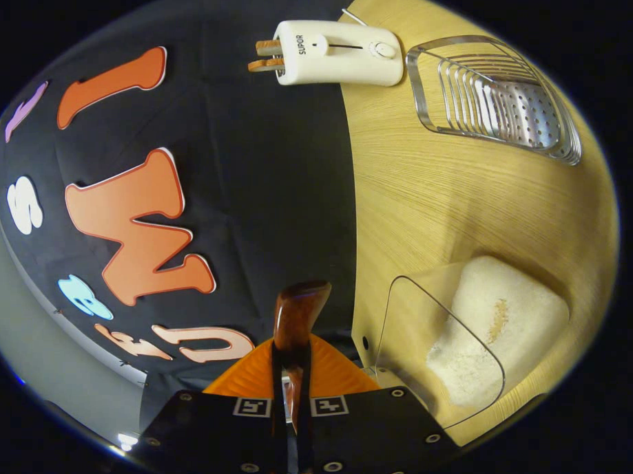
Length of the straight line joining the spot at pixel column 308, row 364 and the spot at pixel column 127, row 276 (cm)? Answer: approx. 51.9 cm
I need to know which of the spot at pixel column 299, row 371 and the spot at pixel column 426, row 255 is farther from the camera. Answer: the spot at pixel column 426, row 255
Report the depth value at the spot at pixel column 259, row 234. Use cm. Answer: approx. 45.7 cm
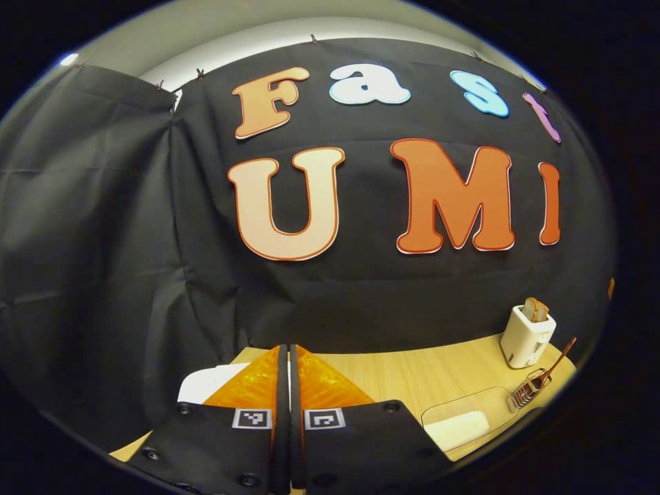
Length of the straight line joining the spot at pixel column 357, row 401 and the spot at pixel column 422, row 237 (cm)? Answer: approx. 45.1 cm
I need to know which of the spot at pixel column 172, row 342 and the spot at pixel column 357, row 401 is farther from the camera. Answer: the spot at pixel column 172, row 342
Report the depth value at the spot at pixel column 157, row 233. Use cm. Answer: approx. 55.1 cm
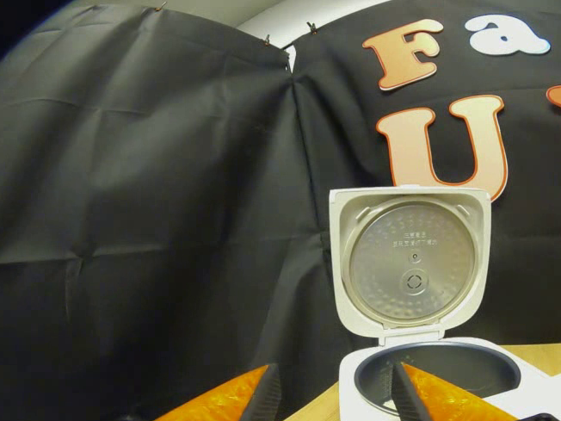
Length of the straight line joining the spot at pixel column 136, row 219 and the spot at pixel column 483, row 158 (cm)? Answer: approx. 74.3 cm
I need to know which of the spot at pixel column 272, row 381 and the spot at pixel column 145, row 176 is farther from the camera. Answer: the spot at pixel column 145, row 176
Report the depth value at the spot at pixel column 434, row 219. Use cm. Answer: approx. 32.9 cm
